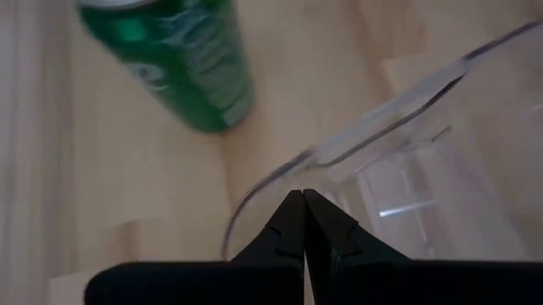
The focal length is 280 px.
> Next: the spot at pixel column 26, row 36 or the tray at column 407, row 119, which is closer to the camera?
It's the tray at column 407, row 119.
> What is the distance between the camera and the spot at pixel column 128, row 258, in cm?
Close to 18.9 centimeters.
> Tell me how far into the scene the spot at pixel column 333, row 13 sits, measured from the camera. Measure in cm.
Close to 22.9 centimeters.
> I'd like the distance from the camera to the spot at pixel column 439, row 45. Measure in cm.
Approximately 21.7 centimeters.
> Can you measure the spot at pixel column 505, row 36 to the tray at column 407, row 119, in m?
About 0.109 meters apart.
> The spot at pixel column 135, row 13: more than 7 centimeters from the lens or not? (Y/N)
Y.
